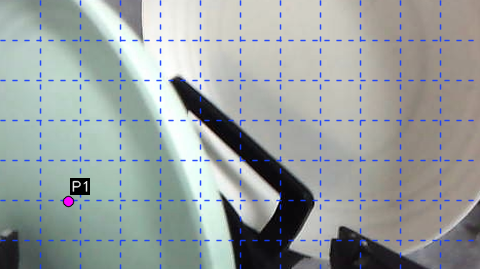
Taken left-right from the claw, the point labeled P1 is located 46mm to the left.
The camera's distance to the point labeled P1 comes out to 195mm.
